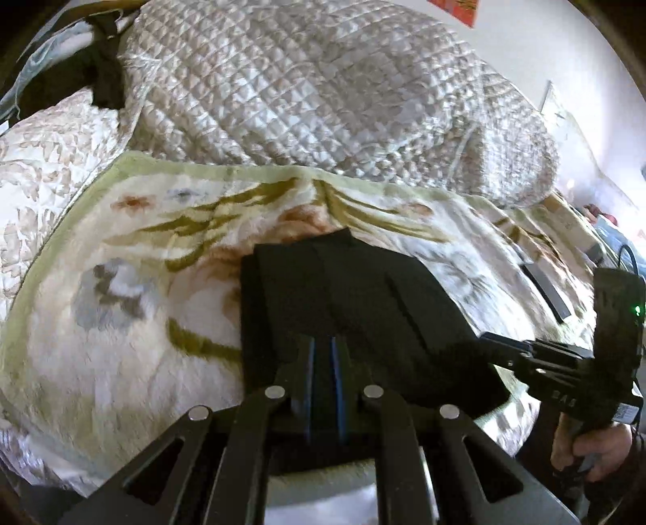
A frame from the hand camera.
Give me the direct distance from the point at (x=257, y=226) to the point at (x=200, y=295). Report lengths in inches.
4.8 inches
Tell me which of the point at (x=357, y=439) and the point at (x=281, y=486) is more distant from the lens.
the point at (x=281, y=486)
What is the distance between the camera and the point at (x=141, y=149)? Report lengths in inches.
14.3 inches
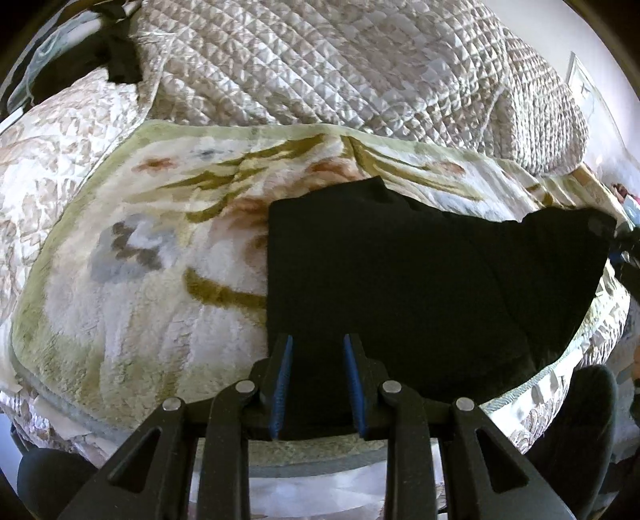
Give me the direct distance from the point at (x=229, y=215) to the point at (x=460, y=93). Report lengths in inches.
22.2 inches
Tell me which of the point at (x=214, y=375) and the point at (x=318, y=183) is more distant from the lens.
the point at (x=318, y=183)
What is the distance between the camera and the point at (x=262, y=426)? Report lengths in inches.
2.5 inches
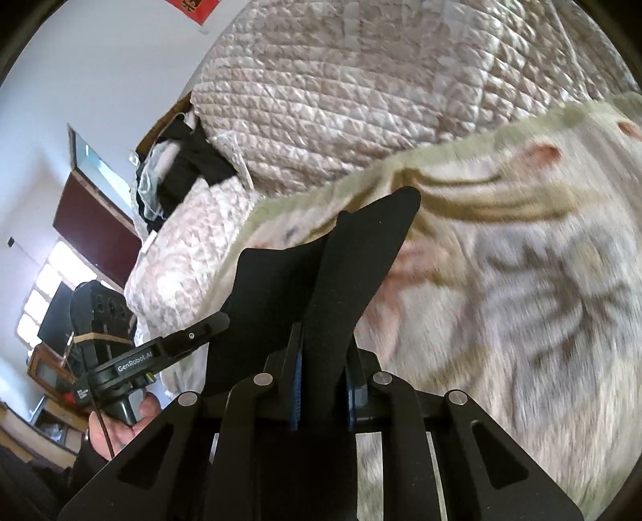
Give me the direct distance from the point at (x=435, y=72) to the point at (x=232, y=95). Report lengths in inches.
17.8 inches
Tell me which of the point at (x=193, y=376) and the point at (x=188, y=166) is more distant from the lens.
the point at (x=188, y=166)
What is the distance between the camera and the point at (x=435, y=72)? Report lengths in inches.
10.3 inches
